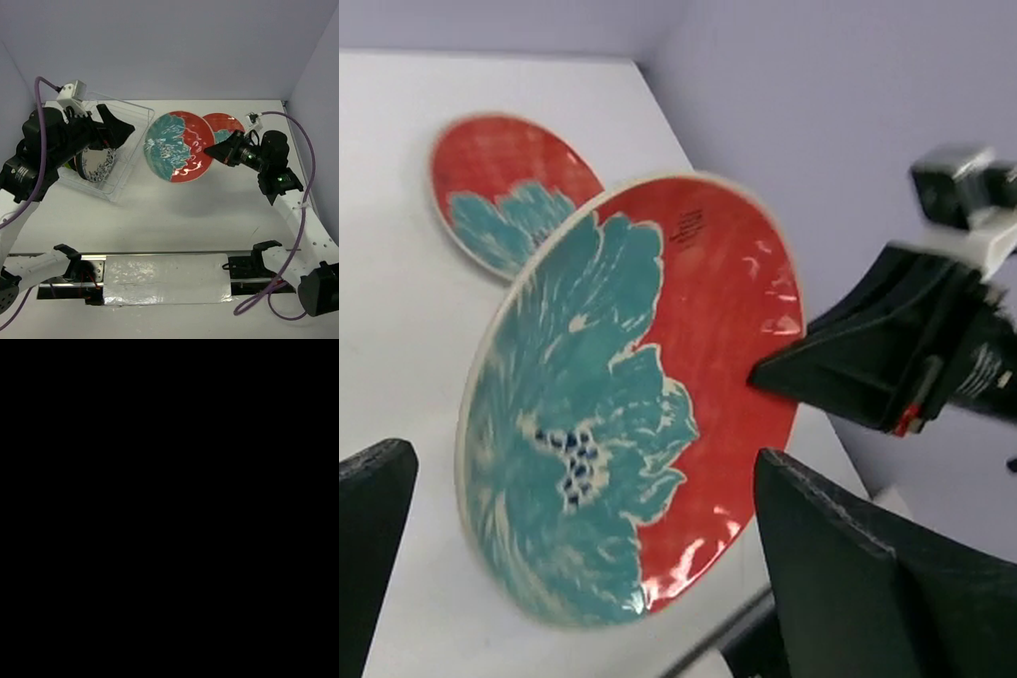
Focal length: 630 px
Estimate how far the plate at (629, 401) sits to the left or right of the gripper tips. (in inches) Digits only. Use signs: + is right.
0.7

tcp to the plate at (629, 401) along the approach axis, how far
(in inches) Digits only.
3.9

